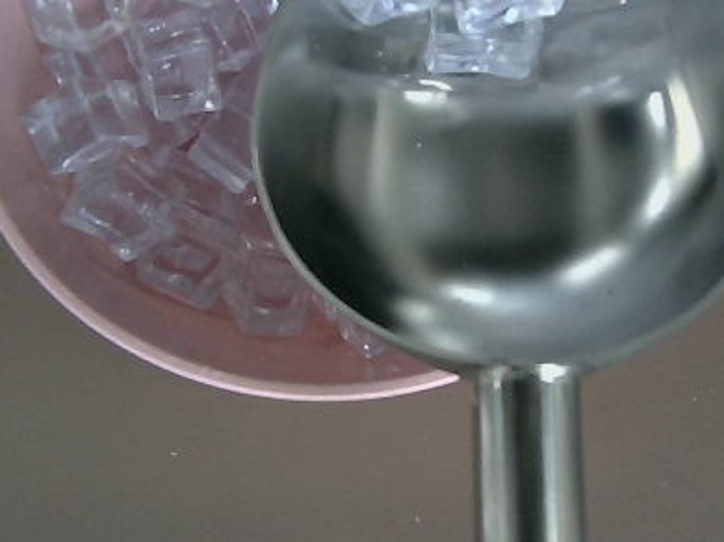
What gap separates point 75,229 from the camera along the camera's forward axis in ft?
0.861

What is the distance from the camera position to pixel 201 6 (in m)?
0.267

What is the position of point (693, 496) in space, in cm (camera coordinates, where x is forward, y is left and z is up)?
(27.2, -10.7, -7.3)

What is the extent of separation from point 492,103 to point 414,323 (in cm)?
5.0

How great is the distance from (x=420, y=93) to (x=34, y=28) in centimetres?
14.5

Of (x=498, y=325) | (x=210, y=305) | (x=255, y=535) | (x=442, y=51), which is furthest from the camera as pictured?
(x=255, y=535)

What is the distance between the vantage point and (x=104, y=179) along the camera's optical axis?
10.59 inches

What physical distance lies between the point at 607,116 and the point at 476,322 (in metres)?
0.053

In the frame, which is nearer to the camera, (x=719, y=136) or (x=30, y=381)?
(x=719, y=136)

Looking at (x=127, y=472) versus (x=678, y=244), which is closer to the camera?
(x=678, y=244)

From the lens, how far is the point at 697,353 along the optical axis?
281mm

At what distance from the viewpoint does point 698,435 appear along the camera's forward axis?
0.905ft

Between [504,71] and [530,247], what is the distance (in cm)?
3.8

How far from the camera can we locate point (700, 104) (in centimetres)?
16.8

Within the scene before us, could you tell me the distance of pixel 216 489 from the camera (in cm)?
28.8

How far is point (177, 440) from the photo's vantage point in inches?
11.53

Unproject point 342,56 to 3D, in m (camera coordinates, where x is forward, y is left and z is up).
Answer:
(0.183, 0.004, 0.046)

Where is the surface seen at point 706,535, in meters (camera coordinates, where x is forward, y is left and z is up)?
(0.269, -0.110, -0.085)

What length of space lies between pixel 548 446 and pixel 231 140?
0.169 meters

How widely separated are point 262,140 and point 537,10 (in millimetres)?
64

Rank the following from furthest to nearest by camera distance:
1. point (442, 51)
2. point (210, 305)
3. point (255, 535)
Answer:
1. point (255, 535)
2. point (210, 305)
3. point (442, 51)

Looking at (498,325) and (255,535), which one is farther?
(255,535)

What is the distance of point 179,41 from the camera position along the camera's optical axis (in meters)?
0.268
